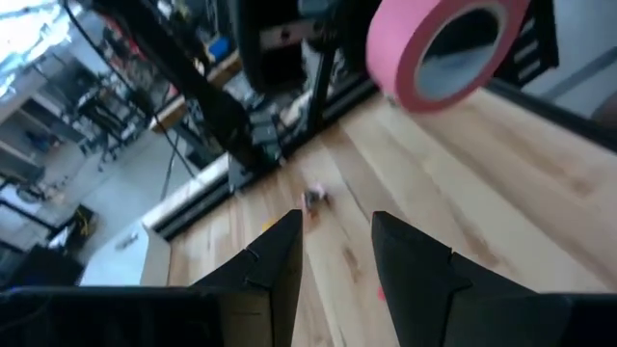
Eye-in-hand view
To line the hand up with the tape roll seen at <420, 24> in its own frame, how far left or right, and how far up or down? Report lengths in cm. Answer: 2.9 cm right; 6.8 cm up
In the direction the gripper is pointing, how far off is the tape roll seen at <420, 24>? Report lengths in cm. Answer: 2.7 cm
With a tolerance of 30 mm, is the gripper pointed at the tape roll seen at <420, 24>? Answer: No
